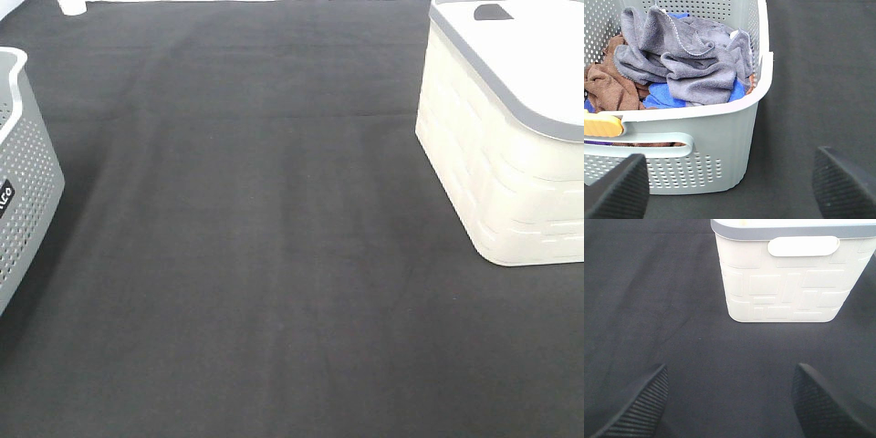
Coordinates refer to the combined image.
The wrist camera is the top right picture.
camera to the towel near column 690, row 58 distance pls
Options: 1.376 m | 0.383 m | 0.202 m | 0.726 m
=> 0.383 m
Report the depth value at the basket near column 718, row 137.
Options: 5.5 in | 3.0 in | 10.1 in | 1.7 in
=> 10.1 in
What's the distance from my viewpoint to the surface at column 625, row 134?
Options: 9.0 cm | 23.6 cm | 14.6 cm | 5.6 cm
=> 23.6 cm
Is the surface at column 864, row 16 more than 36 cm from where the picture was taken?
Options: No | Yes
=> Yes
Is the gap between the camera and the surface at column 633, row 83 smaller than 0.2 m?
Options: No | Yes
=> No
